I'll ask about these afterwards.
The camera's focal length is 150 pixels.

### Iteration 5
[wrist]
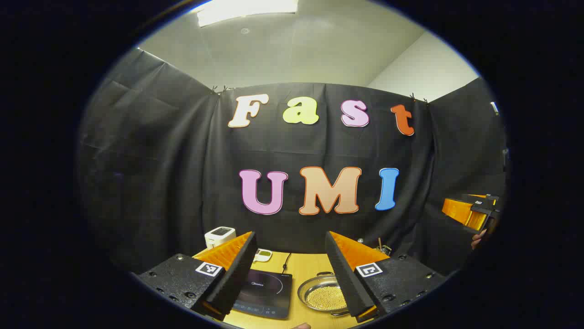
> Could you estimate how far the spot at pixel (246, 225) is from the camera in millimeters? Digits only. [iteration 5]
826

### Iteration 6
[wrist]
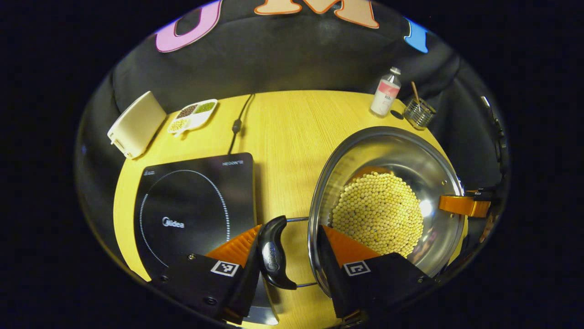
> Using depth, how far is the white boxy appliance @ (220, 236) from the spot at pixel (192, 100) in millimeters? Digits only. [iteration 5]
1098
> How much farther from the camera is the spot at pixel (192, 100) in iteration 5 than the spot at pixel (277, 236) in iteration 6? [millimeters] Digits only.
717

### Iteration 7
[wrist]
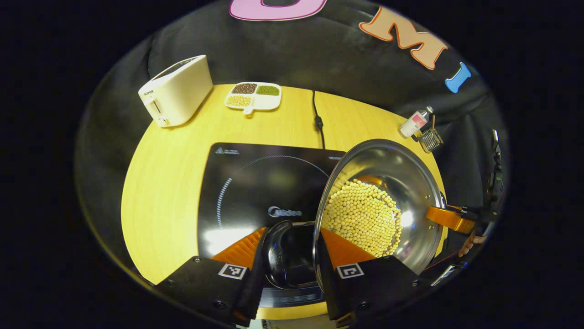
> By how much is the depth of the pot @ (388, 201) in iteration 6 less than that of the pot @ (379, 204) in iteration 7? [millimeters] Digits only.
27
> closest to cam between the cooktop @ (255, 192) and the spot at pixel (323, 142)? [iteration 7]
cooktop @ (255, 192)
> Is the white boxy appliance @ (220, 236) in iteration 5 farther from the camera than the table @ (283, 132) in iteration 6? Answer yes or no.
yes
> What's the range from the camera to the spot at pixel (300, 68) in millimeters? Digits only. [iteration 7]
355
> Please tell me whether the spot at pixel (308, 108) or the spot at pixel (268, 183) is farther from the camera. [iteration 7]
spot at pixel (308, 108)
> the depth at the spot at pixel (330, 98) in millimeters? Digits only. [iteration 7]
447
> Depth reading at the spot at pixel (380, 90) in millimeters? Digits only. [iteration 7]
410
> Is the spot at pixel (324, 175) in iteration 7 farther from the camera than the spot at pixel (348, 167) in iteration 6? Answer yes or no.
yes
